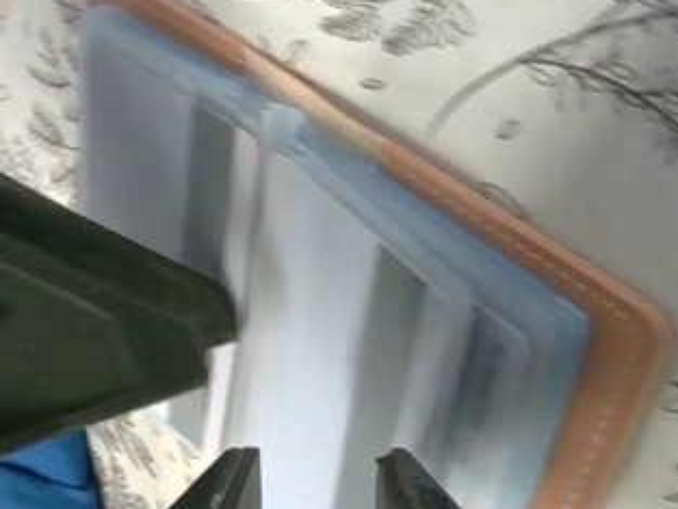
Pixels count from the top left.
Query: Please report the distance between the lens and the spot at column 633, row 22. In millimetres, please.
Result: 123
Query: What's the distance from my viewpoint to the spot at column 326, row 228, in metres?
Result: 0.165
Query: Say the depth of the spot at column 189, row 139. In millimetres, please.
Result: 195
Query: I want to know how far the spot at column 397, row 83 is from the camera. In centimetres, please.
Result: 15.9
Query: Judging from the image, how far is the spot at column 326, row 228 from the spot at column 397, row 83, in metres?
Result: 0.027
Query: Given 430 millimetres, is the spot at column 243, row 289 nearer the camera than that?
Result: Yes.
